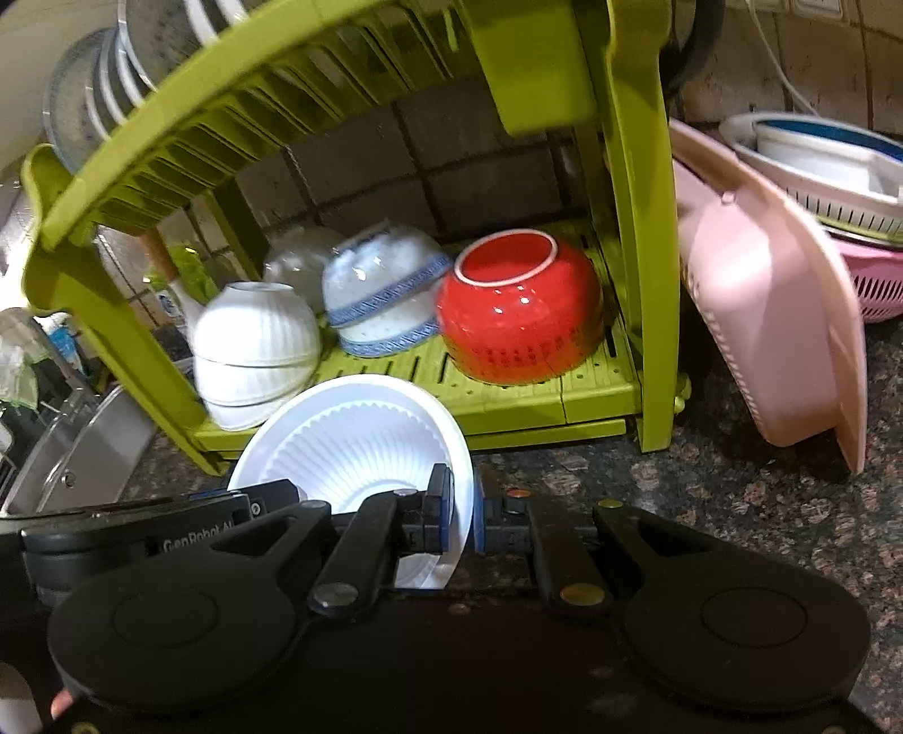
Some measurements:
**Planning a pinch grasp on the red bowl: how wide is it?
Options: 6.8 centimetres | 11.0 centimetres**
11.0 centimetres

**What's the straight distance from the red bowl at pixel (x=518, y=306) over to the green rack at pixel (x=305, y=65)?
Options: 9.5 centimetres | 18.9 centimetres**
18.9 centimetres

